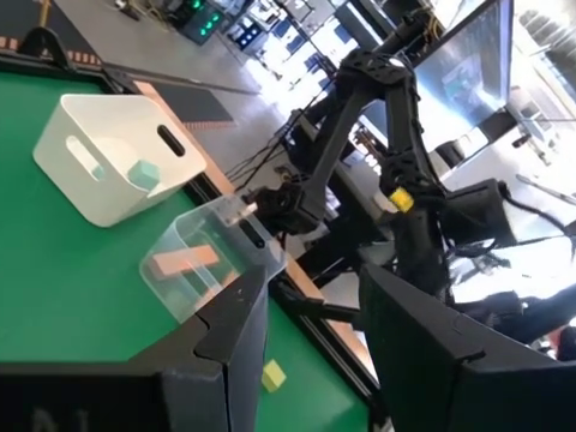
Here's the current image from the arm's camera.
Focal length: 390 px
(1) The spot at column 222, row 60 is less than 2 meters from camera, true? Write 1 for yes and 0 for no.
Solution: 0
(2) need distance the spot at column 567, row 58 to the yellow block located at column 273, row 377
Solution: 4.23 meters.
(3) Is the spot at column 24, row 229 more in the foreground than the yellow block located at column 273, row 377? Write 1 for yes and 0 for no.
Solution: 1
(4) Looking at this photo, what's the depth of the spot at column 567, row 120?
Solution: 3.97 meters.
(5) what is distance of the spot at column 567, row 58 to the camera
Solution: 3.51 meters.
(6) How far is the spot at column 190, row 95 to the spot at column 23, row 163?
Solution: 3.22 meters.
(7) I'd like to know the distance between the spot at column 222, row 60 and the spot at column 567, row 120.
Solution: 3.93 meters.
